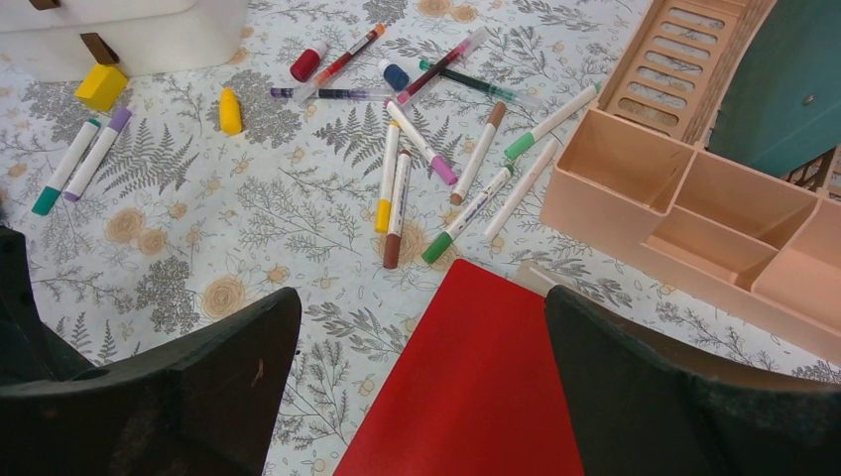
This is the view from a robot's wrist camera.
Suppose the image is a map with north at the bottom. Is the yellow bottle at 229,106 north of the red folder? no
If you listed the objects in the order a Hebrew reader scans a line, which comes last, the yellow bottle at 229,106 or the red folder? the yellow bottle
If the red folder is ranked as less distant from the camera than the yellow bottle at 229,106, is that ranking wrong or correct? correct
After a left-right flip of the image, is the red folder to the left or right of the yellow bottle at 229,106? left
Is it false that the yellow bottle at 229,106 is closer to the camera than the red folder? yes
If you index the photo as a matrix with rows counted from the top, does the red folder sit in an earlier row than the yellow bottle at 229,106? no
